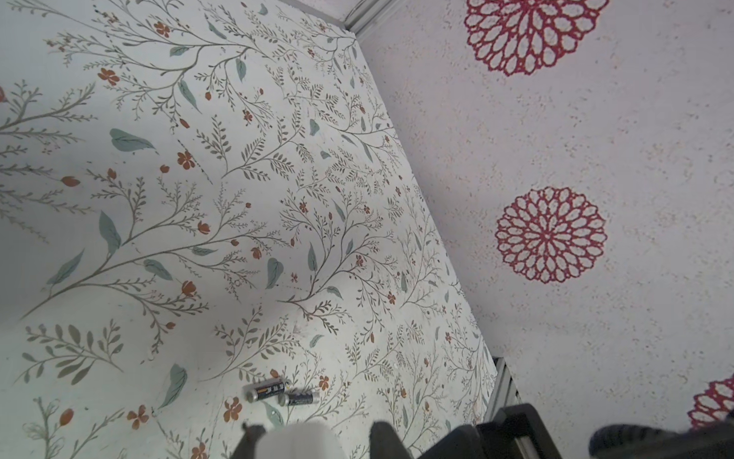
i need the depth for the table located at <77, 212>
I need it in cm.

20.3

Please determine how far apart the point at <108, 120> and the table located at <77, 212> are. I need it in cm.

8.0

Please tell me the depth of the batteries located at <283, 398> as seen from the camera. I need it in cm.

27.7

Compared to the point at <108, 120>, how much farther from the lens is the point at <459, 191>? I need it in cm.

48.8

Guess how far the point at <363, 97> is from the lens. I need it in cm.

63.7

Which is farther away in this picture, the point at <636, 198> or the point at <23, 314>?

point at <636, 198>

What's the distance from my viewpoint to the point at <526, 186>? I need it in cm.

68.0

